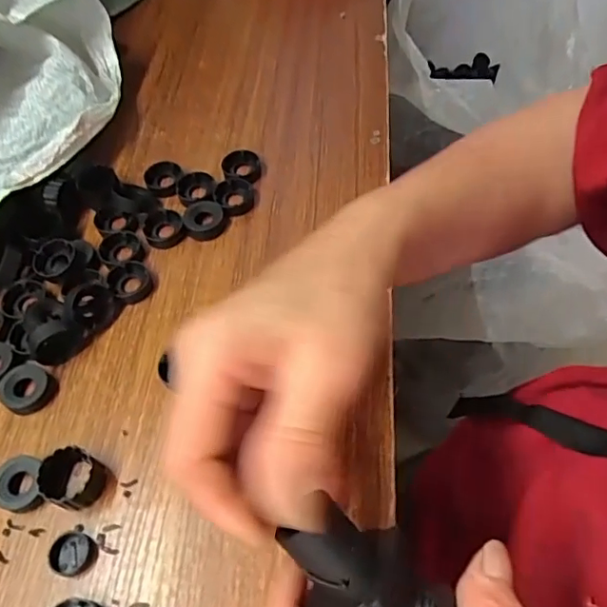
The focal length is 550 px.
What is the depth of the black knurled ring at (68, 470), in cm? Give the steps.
Opposite edges: (42, 461), (99, 497)
Real span: about 3.8 cm
Span in pixels = sqrt((99 - 42)^2 + (497 - 461)^2) = 67 px
Distance = focal length * real span / span in pixels = 550 * 3.8 / 67 = 31.2 cm
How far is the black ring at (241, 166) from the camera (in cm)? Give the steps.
Opposite edges: (221, 166), (262, 166)
Real span: about 3.3 cm
Span in pixels = 262 - 221 = 41 px
Distance = focal length * real span / span in pixels = 550 * 3.3 / 41 = 44.3 cm
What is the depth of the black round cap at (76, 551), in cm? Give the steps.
Opposite edges: (48, 554), (97, 554)
Real span: about 2.6 cm
Span in pixels = 97 - 48 = 49 px
Distance = focal length * real span / span in pixels = 550 * 2.6 / 49 = 29.2 cm
